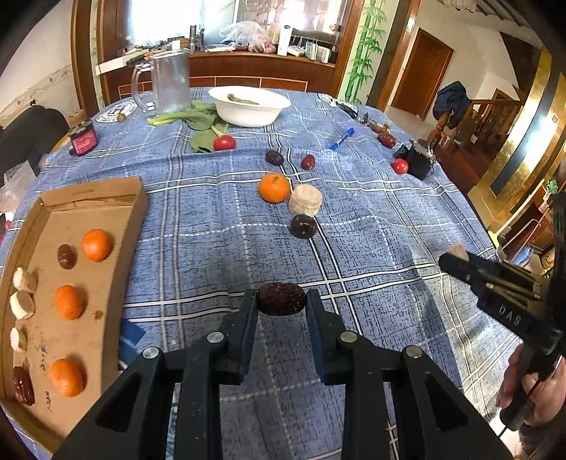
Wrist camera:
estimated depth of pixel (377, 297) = 20 centimetres
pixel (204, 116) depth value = 33 centimetres
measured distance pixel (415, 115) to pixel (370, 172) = 498 centimetres
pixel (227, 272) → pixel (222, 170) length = 15 centimetres
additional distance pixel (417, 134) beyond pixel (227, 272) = 257 centimetres
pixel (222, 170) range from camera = 27 centimetres
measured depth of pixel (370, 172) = 31 centimetres
